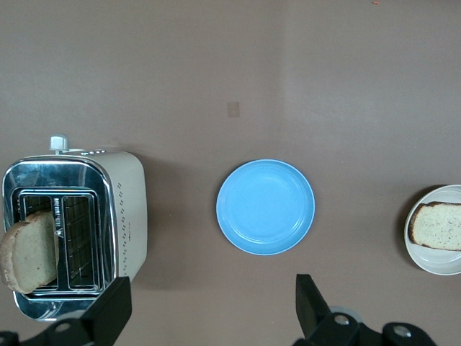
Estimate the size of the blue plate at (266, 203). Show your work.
True size: about 19.8 cm
Edge pixels: (216, 207), (314, 207)
Apparent size = 314 - 216 = 98 px
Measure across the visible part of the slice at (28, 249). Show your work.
True size: about 10.2 cm
Edge pixels: (28, 216), (28, 293)
Apparent size = 293 - 216 = 77 px
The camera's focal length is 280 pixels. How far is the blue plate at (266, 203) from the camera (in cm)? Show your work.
Depth = focal length * true size / apparent size = 280 * 19.8 / 98 = 56.6 cm
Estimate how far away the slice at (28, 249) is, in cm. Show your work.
Depth = focal length * true size / apparent size = 280 * 10.2 / 77 = 37.1 cm
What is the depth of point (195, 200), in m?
0.58
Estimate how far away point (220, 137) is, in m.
0.56
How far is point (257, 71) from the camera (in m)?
0.55
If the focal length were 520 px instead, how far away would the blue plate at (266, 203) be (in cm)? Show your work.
Depth = focal length * true size / apparent size = 520 * 19.8 / 98 = 105.1 cm
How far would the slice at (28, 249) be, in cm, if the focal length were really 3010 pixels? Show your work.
Depth = focal length * true size / apparent size = 3010 * 10.2 / 77 = 398.7 cm
